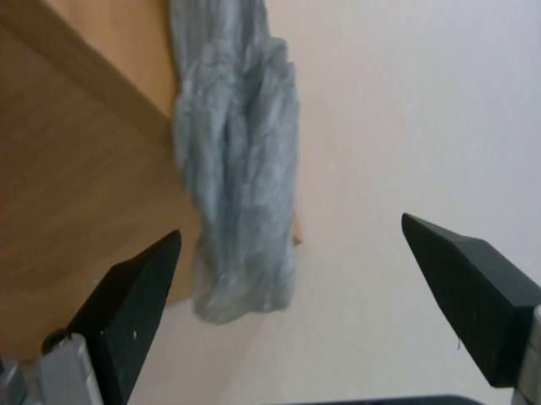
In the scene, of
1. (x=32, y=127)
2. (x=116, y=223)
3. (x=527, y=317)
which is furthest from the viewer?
(x=116, y=223)

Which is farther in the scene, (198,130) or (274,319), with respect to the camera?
(274,319)

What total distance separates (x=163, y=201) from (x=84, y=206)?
42 millimetres

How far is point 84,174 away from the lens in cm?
13.2

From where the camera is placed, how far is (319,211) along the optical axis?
0.341 meters

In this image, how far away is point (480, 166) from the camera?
291 mm

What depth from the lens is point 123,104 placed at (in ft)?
0.350

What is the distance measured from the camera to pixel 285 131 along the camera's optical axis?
4.52 inches

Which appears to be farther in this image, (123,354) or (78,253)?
(78,253)

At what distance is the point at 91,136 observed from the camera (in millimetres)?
115

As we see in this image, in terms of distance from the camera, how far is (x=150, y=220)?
0.589ft

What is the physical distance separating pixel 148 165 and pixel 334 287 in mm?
242

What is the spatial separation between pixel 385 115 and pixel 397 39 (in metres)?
0.080

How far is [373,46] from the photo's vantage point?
0.357 m

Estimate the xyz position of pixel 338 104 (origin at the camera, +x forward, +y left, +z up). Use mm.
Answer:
(358, -88, 98)

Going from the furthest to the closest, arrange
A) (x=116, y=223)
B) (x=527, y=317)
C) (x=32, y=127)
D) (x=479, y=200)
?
(x=479, y=200) > (x=116, y=223) > (x=32, y=127) > (x=527, y=317)

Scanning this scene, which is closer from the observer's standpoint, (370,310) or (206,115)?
(206,115)

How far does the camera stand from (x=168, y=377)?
36.8 cm

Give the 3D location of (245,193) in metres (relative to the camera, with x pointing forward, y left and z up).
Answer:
(0.108, 0.010, 0.003)

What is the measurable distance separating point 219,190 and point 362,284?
24.4 centimetres

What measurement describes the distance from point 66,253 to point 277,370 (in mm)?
235

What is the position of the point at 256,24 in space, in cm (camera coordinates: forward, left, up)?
(11.8, 0.6, 5.8)

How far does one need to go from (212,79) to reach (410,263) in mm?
269
